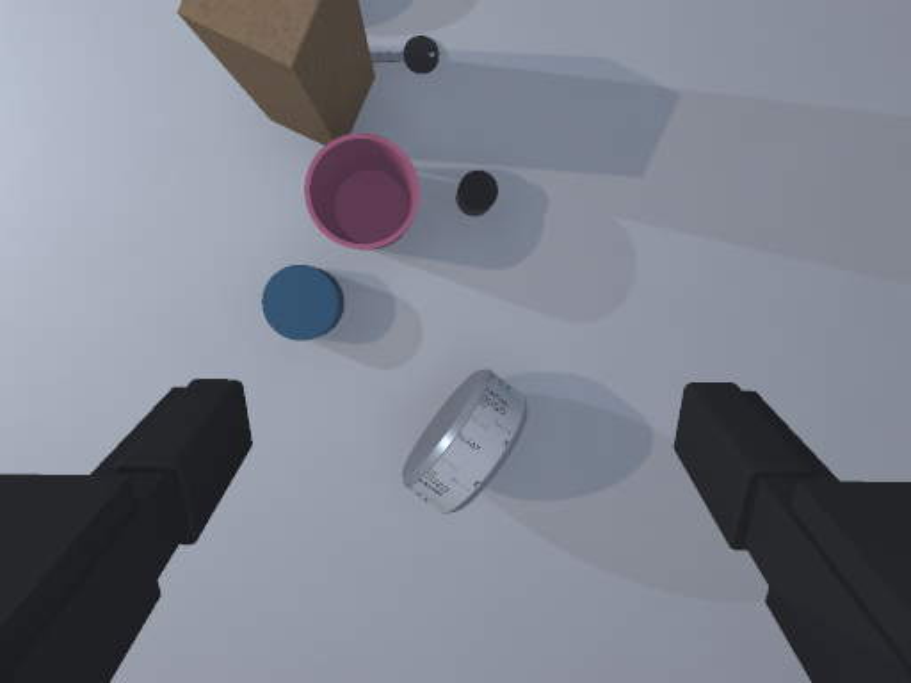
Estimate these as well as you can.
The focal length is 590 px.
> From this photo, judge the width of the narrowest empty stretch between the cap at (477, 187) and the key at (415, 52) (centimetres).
7.2
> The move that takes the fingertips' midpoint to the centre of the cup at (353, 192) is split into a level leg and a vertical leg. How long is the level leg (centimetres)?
8.9
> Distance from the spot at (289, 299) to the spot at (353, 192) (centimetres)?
8.0
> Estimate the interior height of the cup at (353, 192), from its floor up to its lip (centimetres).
5.8
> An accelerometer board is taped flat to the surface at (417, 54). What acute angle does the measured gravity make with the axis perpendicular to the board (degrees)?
0
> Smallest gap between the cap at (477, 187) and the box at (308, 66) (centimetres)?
7.7
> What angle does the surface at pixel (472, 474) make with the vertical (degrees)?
82
